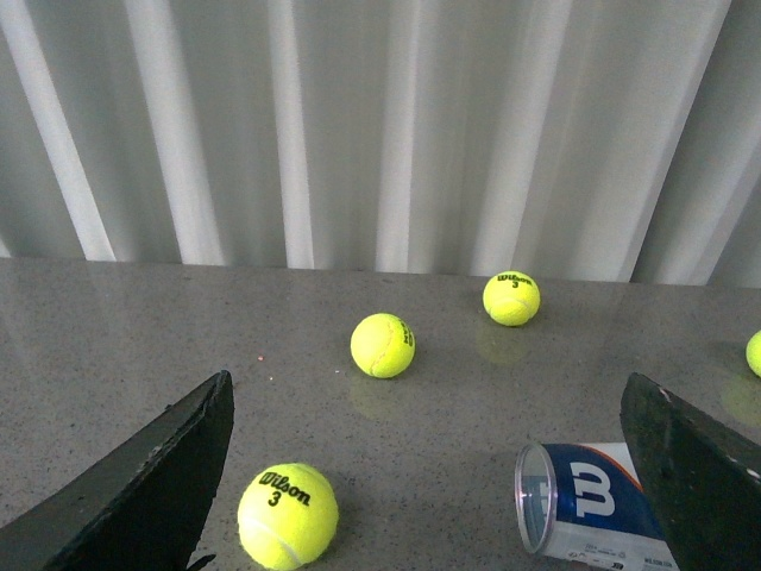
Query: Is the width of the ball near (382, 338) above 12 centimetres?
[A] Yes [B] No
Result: B
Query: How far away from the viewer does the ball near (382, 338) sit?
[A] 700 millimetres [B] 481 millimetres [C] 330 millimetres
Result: B
